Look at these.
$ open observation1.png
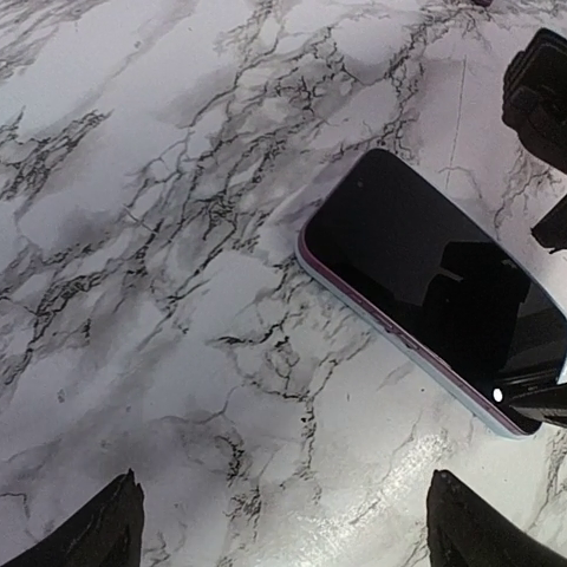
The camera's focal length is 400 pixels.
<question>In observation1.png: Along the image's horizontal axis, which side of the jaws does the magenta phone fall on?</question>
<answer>Right</answer>
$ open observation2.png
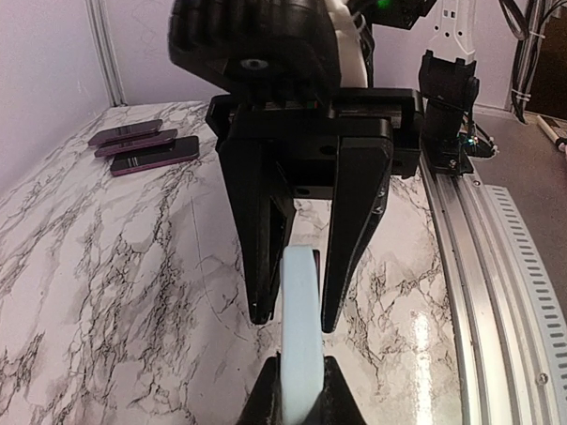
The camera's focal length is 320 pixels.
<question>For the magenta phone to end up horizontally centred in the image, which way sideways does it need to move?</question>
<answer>Right</answer>
